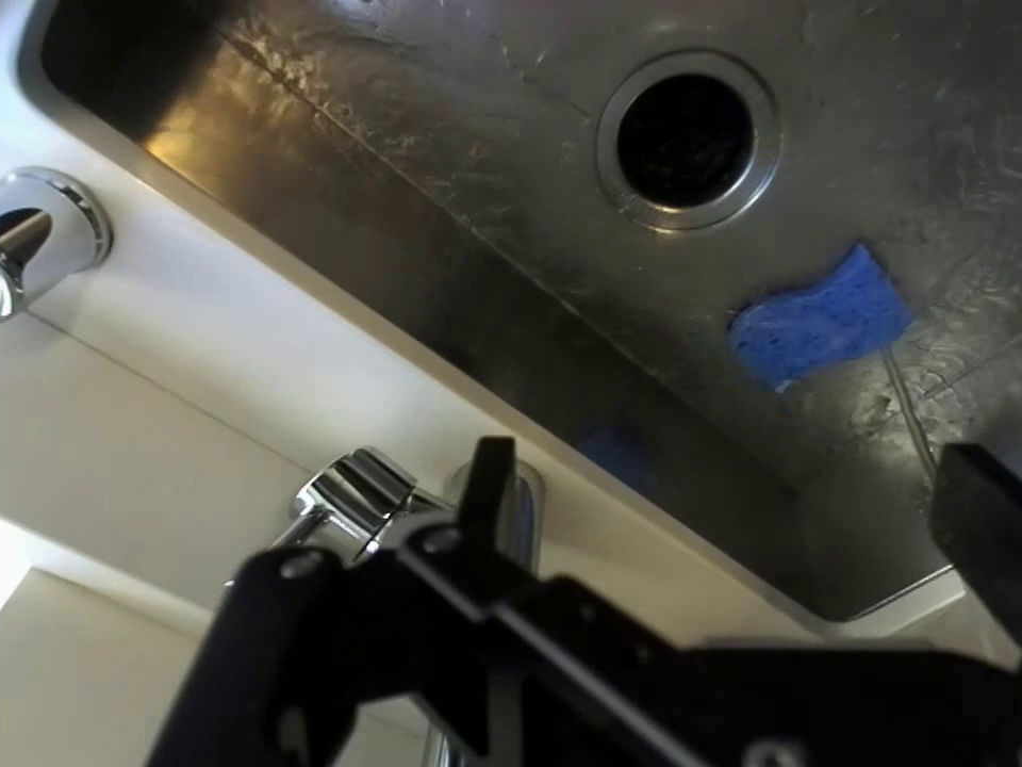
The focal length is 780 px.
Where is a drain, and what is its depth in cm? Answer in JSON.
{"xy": [686, 150], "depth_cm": 49.6}
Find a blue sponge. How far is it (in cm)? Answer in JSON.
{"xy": [809, 328], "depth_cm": 55.5}
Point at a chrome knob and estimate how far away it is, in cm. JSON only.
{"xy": [29, 235], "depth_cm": 30.6}
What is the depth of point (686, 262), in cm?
54.2
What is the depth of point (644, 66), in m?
0.464
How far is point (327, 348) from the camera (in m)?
0.384
